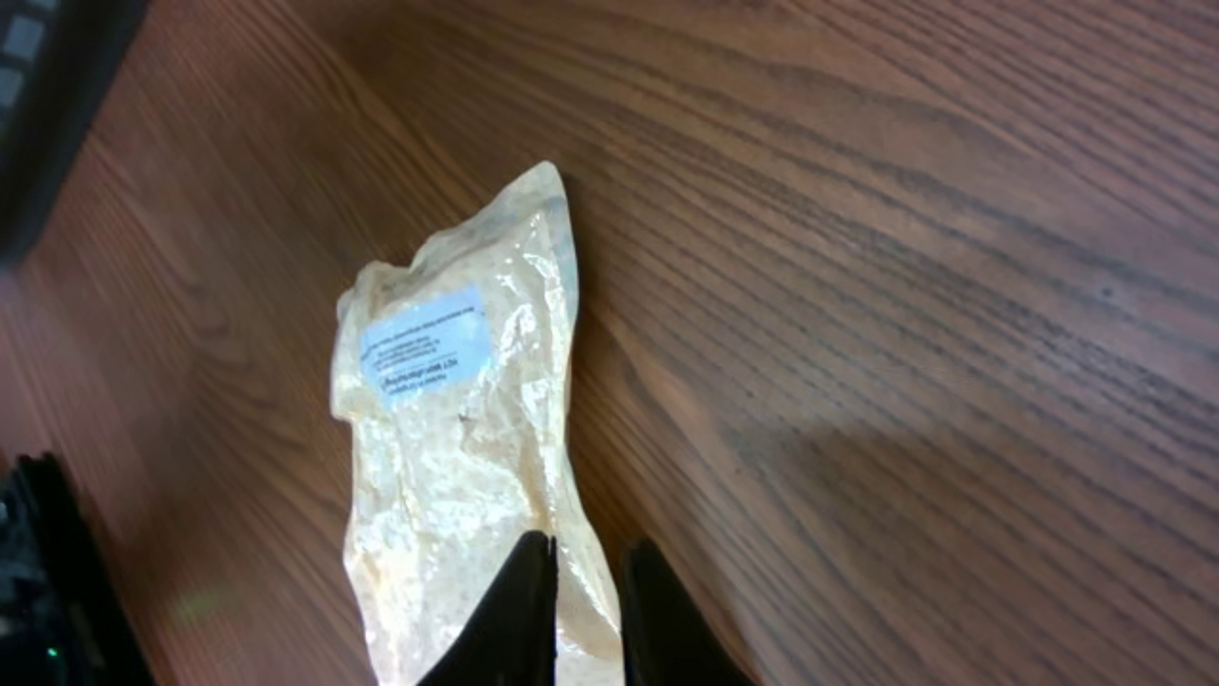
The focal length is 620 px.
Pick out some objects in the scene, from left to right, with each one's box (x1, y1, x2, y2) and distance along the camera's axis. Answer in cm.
- black plastic object: [0, 455, 154, 686], 37.2 cm
- white plastic packet: [331, 162, 625, 684], 23.2 cm

